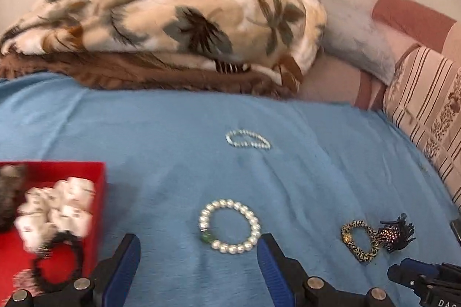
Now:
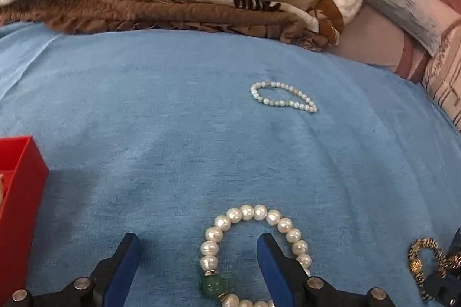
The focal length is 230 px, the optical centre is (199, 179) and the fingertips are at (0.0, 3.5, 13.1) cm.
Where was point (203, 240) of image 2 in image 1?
[200, 215]
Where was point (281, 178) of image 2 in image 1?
[244, 187]
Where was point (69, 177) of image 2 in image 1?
[121, 187]
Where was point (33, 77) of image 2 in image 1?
[76, 122]
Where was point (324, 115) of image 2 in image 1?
[276, 149]
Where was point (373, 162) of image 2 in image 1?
[311, 176]
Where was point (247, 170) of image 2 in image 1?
[223, 183]
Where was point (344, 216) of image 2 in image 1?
[285, 208]
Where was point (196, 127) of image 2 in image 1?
[193, 161]
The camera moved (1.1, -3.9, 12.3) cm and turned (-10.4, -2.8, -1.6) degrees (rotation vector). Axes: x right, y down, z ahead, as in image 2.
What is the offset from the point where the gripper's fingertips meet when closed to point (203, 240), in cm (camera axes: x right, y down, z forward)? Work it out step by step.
In image 1: (200, 215)
Lens distortion: small
Corrected for the turn = (200, 215) rotated by (10.4, 2.8, 1.6) degrees = (211, 173)
Parallax in y = 173 - 240 = -67 px
Pixels from centre = 173 - 179 = -6 px
Depth = (focal length · move down - pixels from centre · move ahead) / parallax = (230 · (-3.9) - (-6) · 12.3) / (-67) = (-897 - (-73.8)) / (-67) = -823.2 / (-67) = 12.3 cm
Right of the camera = (x - centre x) · depth / focal length = (203 - 199) · 12.3 / 230 = 0.2 cm
Down from the camera = (y - centre y) · depth / focal length = (240 - 179) · 12.3 / 230 = 3.3 cm
Offset = (right, down, depth) - fingertips = (0.2, 3.3, 12.3) - (0.0, 3.5, 13.1) = (0.2, -0.2, -0.8) cm
Would closing now pinch that exact spot? yes
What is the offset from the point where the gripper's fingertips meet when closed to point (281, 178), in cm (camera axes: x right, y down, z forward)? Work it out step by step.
In image 1: (244, 187)
Lens distortion: small
Corrected for the turn = (244, 187) rotated by (10.4, 2.8, 1.6) degrees = (257, 146)
Parallax in y = 146 - 178 = -32 px
Pixels from centre = 146 - 179 = -33 px
Depth = (focal length · move down - pixels from centre · move ahead) / parallax = (230 · (-3.9) - (-33) · 12.3) / (-32) = (-897 - (-405.9)) / (-32) = -491.1 / (-32) = 15.3 cm
Right of the camera ≈ 5.8 cm
Down from the camera ≈ -0.1 cm
Offset = (right, down, depth) - fingertips = (5.8, -0.1, 15.3) - (0.0, 3.5, 13.1) = (5.8, -3.6, 2.2) cm
Would closing now pinch that exact spot? no
